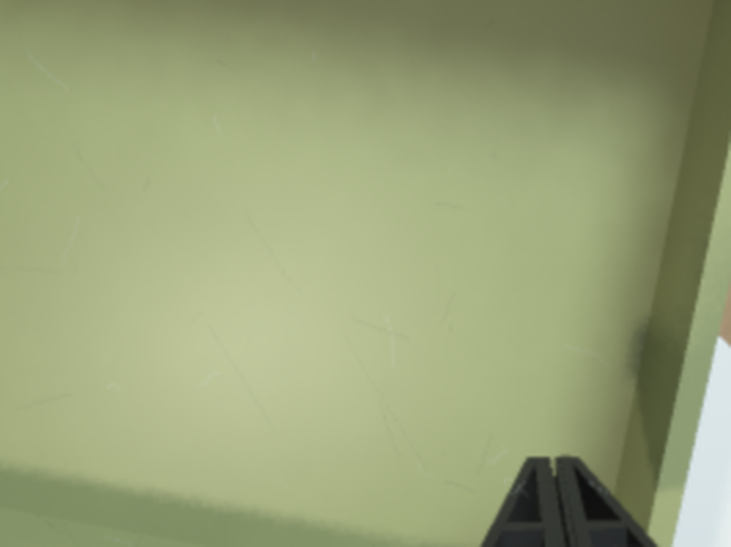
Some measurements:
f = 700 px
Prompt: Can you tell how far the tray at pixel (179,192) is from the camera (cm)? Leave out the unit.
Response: 19.8

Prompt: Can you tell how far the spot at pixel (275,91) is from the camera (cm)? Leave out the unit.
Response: 18.6

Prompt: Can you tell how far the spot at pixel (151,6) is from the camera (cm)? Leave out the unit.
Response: 19.1

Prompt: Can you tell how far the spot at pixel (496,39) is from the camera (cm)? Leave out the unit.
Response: 17.0

